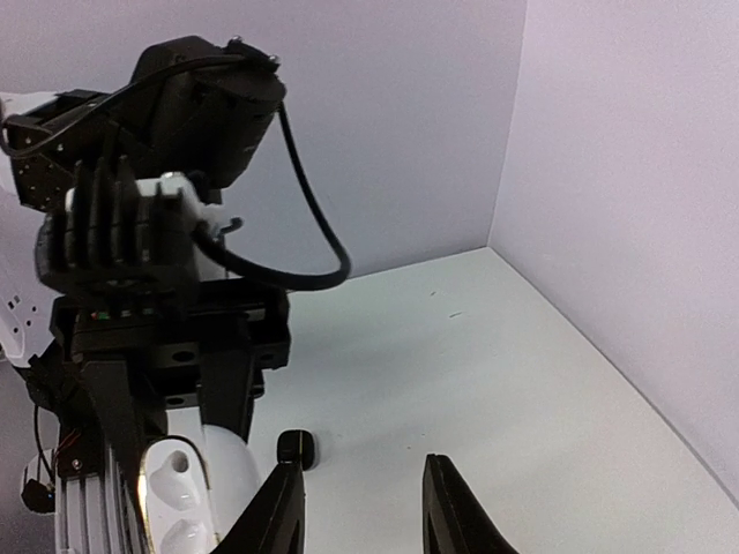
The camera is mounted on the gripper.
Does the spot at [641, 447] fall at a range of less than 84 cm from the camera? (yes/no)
yes
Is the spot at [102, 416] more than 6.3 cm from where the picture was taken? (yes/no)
yes
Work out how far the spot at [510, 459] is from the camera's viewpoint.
roughly 43.8 cm
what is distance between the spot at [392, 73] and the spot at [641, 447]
roughly 66.2 cm
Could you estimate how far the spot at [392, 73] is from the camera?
roughly 54.6 cm
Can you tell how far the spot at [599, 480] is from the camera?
roughly 40.1 cm
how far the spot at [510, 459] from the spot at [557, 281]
roughly 37.3 cm
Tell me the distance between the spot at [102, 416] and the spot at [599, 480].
roughly 53.4 cm
